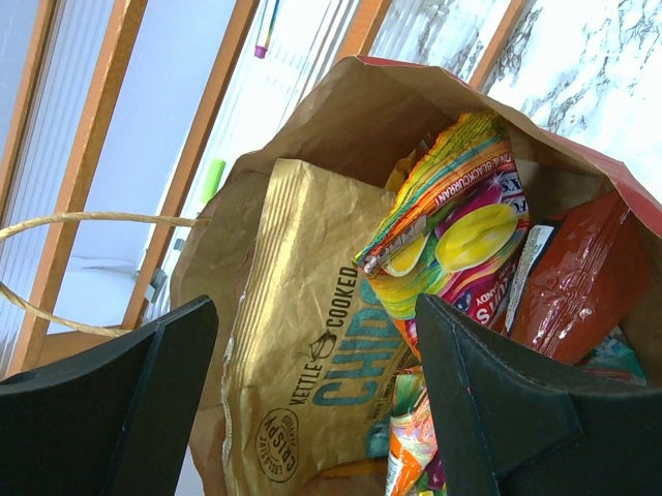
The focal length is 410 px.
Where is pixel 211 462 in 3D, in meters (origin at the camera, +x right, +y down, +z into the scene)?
(-0.066, 0.113, 0.217)

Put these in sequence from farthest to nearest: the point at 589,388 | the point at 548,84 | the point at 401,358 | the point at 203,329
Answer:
the point at 548,84 > the point at 401,358 > the point at 203,329 > the point at 589,388

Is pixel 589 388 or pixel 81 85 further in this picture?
pixel 81 85

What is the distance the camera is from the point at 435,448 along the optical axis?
10.07 inches

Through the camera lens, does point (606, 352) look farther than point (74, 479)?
Yes

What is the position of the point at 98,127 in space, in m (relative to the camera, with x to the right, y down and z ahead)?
(-0.126, -0.067, 0.213)

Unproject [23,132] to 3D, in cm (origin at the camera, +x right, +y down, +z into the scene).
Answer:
(-20.4, -7.9, 26.2)

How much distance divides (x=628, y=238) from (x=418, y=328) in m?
0.094

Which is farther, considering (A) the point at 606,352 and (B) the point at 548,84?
(B) the point at 548,84

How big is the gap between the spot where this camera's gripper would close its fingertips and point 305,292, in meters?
0.087

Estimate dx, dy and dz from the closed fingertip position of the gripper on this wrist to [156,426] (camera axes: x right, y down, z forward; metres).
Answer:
(-0.036, 0.024, -0.051)

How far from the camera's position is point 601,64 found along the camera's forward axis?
1.117 feet

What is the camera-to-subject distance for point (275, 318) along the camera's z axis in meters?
0.233

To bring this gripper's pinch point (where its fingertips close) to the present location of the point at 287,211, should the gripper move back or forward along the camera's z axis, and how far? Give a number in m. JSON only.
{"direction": "forward", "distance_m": 0.074}

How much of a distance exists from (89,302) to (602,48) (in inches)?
26.49

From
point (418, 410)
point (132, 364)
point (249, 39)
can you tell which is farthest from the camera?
point (249, 39)

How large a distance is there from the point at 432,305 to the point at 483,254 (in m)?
0.120

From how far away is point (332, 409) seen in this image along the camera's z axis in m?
0.287

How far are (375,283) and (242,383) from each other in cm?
10.0

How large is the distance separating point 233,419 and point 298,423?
61 mm

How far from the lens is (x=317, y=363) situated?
0.852ft

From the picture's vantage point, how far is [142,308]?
1.341ft

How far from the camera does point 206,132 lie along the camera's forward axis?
0.362m

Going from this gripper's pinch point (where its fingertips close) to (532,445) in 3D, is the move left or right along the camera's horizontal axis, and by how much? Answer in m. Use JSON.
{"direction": "right", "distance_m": 0.039}

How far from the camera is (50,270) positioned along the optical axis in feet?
0.763

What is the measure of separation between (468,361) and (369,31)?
0.257 meters

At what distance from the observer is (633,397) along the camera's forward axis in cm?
4.2
